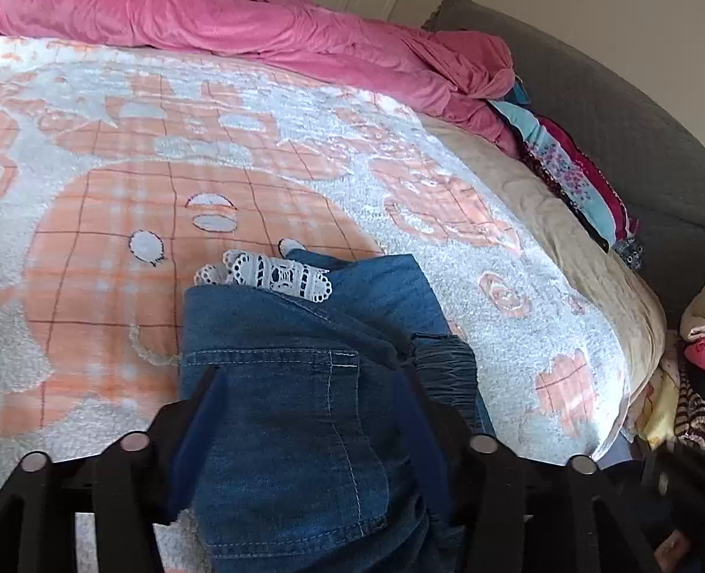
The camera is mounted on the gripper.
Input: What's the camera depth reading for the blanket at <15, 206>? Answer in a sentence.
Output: I'd say 17.7 cm.
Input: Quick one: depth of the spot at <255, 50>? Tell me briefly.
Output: Looks like 64.6 cm.
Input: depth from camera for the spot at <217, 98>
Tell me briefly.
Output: Roughly 43.3 cm from the viewpoint.
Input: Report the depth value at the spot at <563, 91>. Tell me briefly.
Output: Somewhere near 124.6 cm.
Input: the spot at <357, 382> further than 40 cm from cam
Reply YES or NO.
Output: NO.
